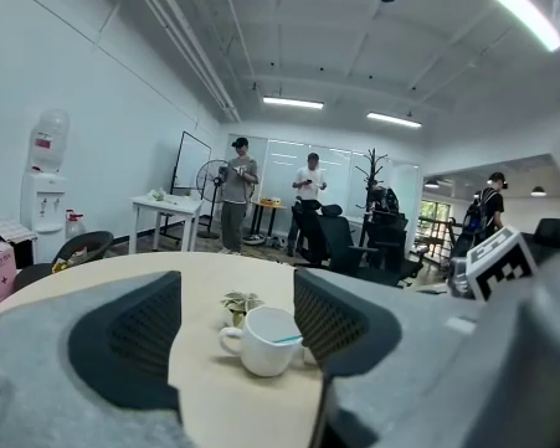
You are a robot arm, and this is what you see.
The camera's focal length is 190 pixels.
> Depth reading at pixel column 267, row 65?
3.13 m.
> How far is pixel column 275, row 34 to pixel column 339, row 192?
3.86 m.
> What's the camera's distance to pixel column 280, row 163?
4.68 m.
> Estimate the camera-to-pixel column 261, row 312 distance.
0.34 m.
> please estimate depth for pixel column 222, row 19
1.80 m.
